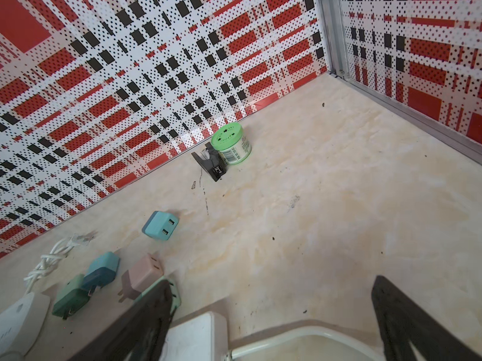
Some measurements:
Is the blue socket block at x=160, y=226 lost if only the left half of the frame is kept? no
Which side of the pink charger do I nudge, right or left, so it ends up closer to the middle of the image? left
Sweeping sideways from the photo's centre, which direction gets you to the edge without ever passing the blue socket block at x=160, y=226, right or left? right
